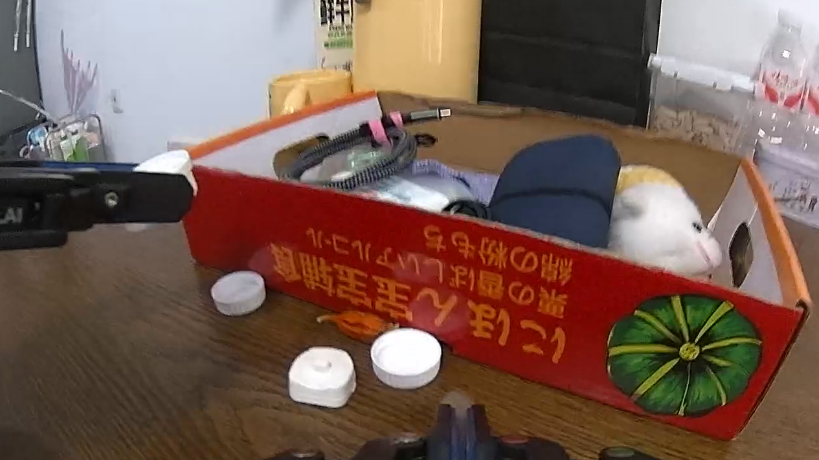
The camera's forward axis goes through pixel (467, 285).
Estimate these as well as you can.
Estimate the offset from the camera to the plush toy in centimeters, expressed along x right, y up, z backward. [9.5, 3.5, -21.5]
Assuming the axes x right, y up, z backward, what is the location of the lid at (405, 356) in centimeters relative to the camera? [-2.2, -2.3, -20.3]
